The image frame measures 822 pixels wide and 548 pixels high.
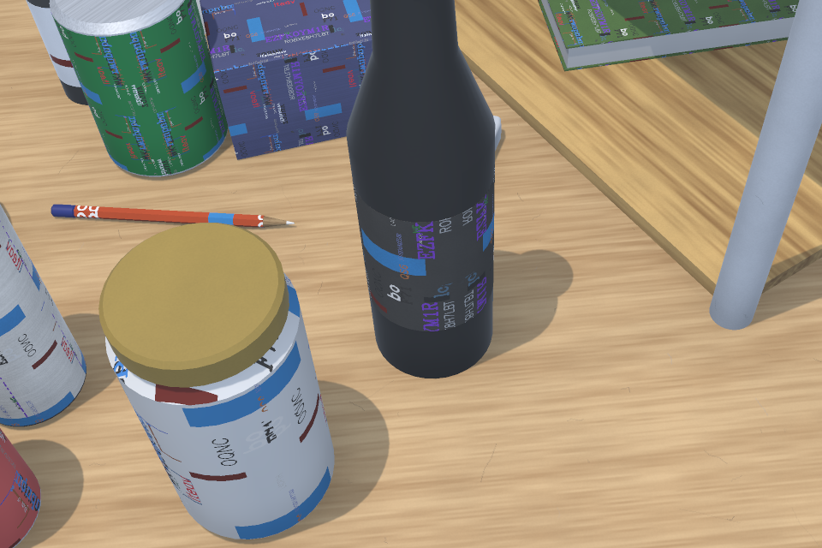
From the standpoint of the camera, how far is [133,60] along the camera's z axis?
519mm

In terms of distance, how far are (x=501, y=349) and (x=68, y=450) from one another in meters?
0.21

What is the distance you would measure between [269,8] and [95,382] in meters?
0.23

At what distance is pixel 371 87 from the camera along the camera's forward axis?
1.231 ft

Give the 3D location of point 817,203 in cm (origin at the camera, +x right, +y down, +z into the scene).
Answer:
(21.7, -3.8, 53.7)

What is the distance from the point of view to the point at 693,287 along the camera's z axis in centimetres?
51.8

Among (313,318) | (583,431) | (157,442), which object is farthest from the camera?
(313,318)

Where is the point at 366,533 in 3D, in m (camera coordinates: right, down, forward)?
(-0.019, 0.115, 0.443)

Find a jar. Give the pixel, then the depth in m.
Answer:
(221,376), 0.346 m

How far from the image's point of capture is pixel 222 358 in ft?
1.12

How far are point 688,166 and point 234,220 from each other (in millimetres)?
255

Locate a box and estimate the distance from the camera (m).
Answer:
(287, 68), 0.554 m

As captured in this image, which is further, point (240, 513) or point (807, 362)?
point (807, 362)

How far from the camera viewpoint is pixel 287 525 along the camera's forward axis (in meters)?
0.44

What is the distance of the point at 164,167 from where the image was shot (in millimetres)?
580

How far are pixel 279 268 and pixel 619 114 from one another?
0.30m

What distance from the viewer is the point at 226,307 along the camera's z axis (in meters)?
0.35

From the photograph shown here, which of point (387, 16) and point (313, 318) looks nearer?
point (387, 16)

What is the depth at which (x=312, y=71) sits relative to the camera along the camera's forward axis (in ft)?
1.83
